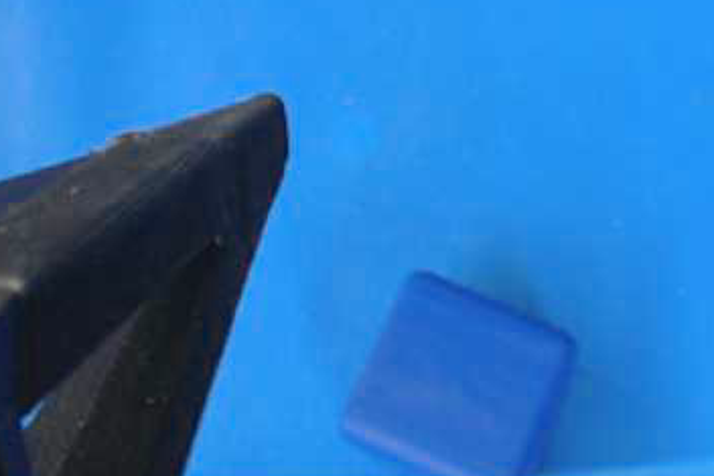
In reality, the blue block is 4.1 cm wide.
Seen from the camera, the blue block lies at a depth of 28.1 cm.
